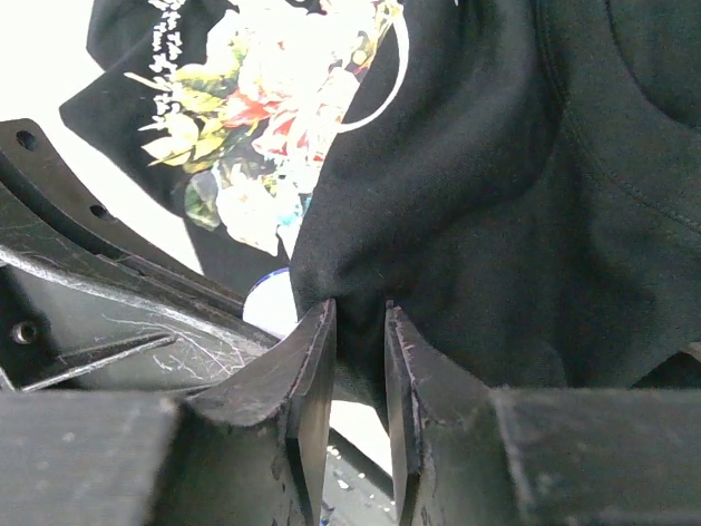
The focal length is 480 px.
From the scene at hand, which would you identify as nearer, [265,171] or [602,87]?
[602,87]

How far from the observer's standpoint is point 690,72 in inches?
6.05

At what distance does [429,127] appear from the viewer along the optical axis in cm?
16.6

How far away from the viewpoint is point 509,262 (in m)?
0.18

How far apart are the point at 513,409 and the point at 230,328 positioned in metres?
0.13

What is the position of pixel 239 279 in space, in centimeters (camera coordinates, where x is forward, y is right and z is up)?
(35.0, -8.0, -1.2)

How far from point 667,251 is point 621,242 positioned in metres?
0.01

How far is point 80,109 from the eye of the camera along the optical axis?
34.0 centimetres

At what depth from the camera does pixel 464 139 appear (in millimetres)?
164

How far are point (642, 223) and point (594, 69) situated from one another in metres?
0.06

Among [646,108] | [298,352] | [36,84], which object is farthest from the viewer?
[36,84]

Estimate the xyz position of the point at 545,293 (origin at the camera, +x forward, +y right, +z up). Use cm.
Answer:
(18.5, 7.6, -1.2)

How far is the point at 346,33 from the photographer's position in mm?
252

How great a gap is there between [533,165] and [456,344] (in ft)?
0.24

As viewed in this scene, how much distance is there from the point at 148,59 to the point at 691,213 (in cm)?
35.0

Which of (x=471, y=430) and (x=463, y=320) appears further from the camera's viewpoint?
(x=463, y=320)

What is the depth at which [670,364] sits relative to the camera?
0.568ft

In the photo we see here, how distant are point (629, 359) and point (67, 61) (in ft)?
2.06

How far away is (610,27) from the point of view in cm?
16.2

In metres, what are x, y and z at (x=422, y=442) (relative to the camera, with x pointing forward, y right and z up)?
(0.062, 0.009, -0.023)

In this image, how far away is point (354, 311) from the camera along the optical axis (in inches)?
6.07

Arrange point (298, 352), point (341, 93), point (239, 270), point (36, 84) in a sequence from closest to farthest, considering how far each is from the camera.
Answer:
point (298, 352) → point (341, 93) → point (239, 270) → point (36, 84)

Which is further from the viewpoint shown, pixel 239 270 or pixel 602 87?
pixel 239 270
